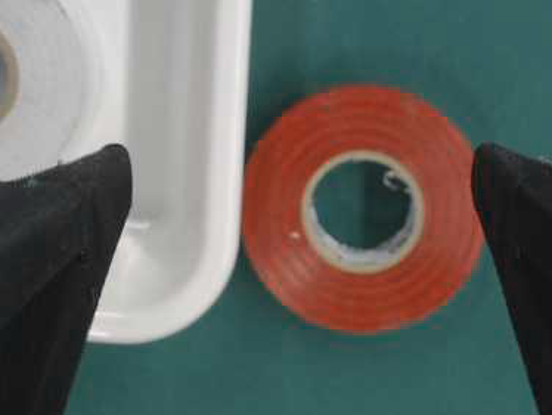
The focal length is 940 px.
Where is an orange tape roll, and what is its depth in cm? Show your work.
Position in the image: (362, 291)
Edge pixels: (345, 88), (374, 333)
Apparent size = √((374 − 345)² + (333 − 88)²) = 247 px
True size ≈ 7.5 cm
Depth = focal length × true size / apparent size = 940 × 7.5 / 247 = 28.5 cm
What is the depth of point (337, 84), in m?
0.293
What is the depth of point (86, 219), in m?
0.140
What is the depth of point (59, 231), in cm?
12.8
